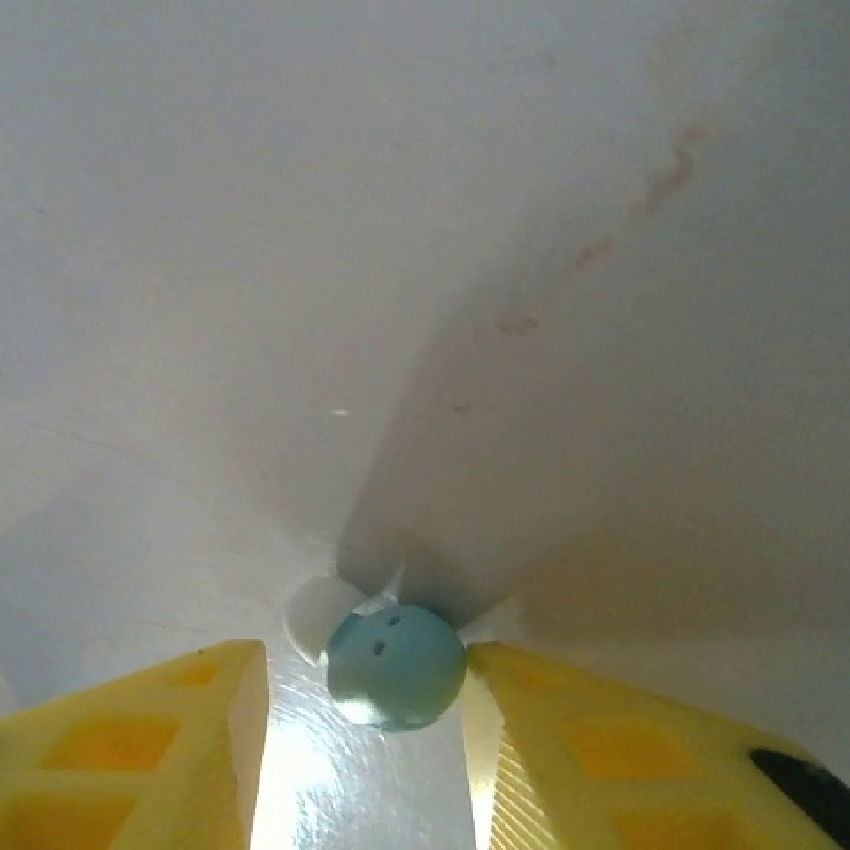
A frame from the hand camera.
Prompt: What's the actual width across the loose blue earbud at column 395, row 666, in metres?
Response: 0.018 metres.

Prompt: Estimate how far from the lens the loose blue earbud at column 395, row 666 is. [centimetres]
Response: 8.5 centimetres.

